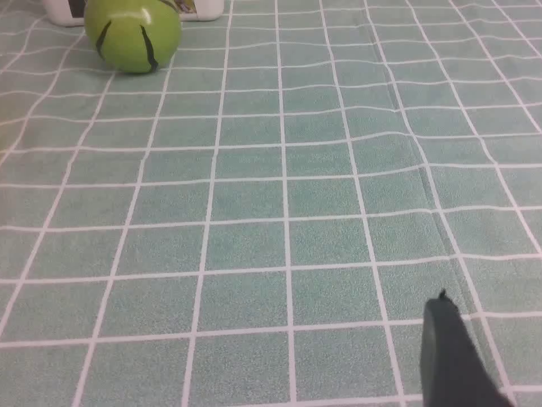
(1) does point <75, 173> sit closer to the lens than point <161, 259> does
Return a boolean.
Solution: False
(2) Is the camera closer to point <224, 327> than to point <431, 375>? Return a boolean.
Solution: False
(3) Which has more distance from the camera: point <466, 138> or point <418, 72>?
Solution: Point <418, 72>
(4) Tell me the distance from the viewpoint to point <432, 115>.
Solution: 0.395 m
